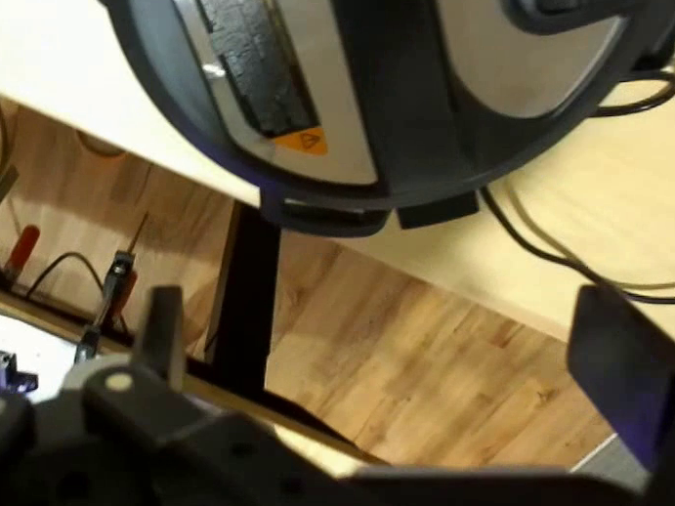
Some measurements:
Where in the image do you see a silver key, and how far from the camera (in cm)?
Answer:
Not in frame
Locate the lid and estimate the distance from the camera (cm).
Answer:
column 395, row 69, 32 cm
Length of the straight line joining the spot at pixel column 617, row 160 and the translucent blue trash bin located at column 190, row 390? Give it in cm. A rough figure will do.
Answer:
No translucent blue trash bin in view
